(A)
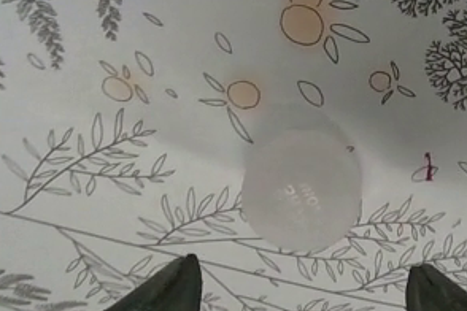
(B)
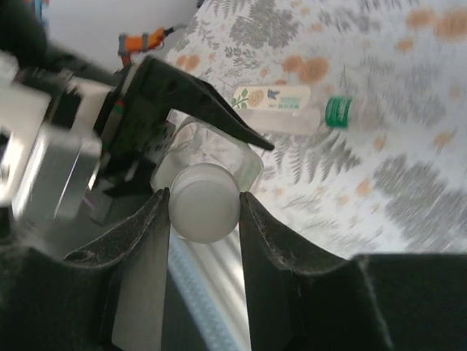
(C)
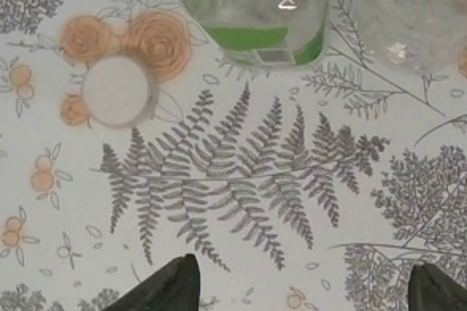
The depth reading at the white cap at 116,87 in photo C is 34 centimeters.
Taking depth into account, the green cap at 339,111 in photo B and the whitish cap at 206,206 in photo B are 30 centimeters apart.
